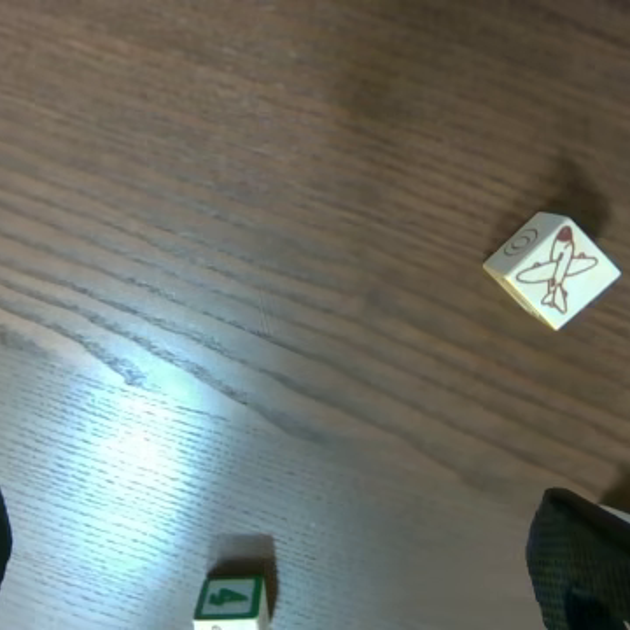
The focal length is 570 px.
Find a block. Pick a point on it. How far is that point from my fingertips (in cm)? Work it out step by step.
Where the fingertips would meet: pixel (257, 516), depth: about 9.5 cm
Block: pixel (552, 270), depth: about 20.5 cm
Forward = object depth - fingertip depth = 20.5 - 9.5 = 11.0 cm
Right of the fingertips: about 10.5 cm
Down from the fingertips: about -5.0 cm
Distance = sqrt(forward^2 + right^2 + down^2) = sqrt(11.0^2 + 10.5^2 + (-5.0)^2) = 16.0 cm
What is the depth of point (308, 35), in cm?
22.2
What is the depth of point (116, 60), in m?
0.230
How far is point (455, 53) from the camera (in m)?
0.219
